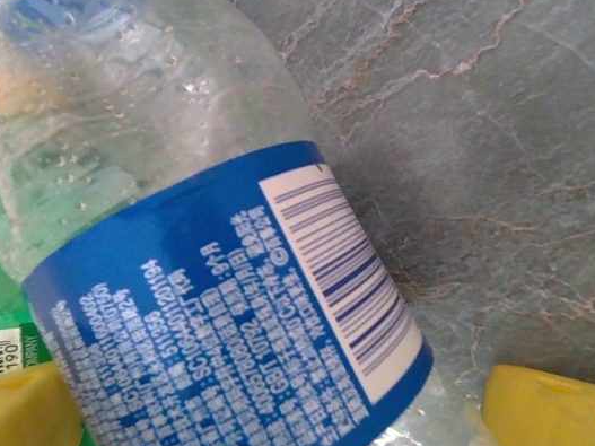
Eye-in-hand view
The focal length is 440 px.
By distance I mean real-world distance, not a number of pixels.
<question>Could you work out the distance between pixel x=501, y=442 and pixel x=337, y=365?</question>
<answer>Around 4.7cm.</answer>
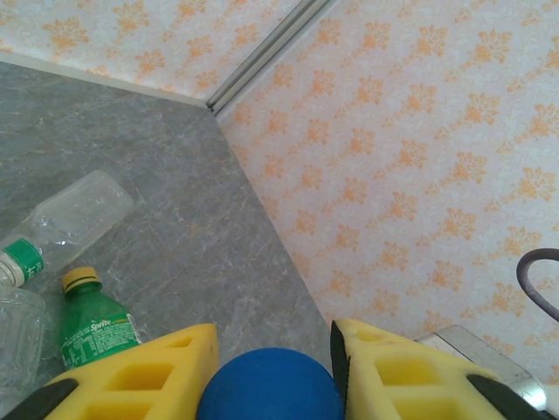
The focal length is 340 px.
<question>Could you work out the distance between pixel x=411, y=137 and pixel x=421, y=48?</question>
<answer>Around 14.7cm.</answer>
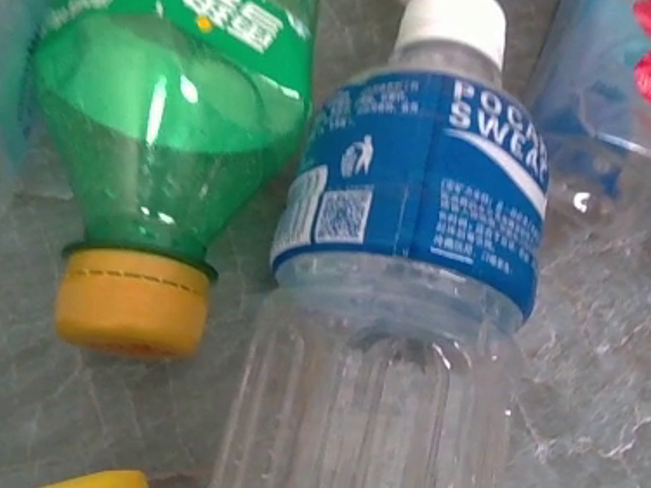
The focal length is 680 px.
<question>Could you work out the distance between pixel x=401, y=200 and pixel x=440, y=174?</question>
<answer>Around 1.0cm.</answer>
